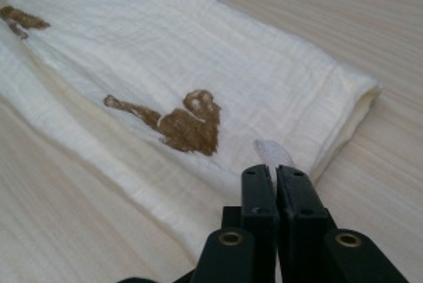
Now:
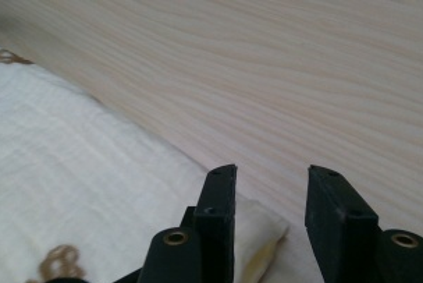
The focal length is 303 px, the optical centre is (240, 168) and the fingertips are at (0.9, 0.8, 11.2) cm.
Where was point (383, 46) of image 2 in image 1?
out of view
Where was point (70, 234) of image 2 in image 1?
[202, 84]
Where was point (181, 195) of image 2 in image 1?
[295, 60]
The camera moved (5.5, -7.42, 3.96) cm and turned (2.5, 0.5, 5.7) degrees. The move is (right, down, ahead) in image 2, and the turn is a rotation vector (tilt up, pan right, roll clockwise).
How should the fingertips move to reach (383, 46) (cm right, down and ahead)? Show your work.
Match in image 1: out of view, so can't triangulate
Depth by eye ≈ 21.6 cm
Right of the camera = (x − centre x) × depth ÷ focal length = (383 − 240) × 21.6 ÷ 303 = 10.2 cm
Down from the camera = (y − centre y) × depth ÷ focal length = (46 − 168) × 21.6 ÷ 303 = -8.7 cm
Offset = (right, down, depth) − fingertips = (10.2, -8.7, 21.6) − (0.9, 0.8, 11.2) = (9.3, -9.5, 10.4) cm
Between the fingers? no
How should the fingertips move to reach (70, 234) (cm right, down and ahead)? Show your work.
Match in image 1: (202, 84)
Lens distortion: small
With the camera's turn undone = (202, 84) rotated by (-2.5, -0.5, -5.7) degrees = (192, 102)
Parallax in y = 102 − 234 = -132 px
Pixels from centre = 102 − 168 = -66 px
Depth = (focal length × move down − pixels from centre × move ahead) ÷ parallax = (303 × (-7.42) − (-66) × 3.96) ÷ (-132) = (-2248.26 − (-261.36)) ÷ (-132) = -1986.9 ÷ (-132) = 15.1 cm
Right of the camera = (x − centre x) × depth ÷ focal length = (70 − 240) × 15.1 ÷ 303 = -8.5 cm
Down from the camera = (y − centre y) × depth ÷ focal length = (234 − 168) × 15.1 ÷ 303 = 3.3 cm
Offset = (right, down, depth) − fingertips = (-8.5, 3.3, 15.1) − (0.9, 0.8, 11.2) = (-9.4, 2.5, 3.9) cm
Between the fingers? no
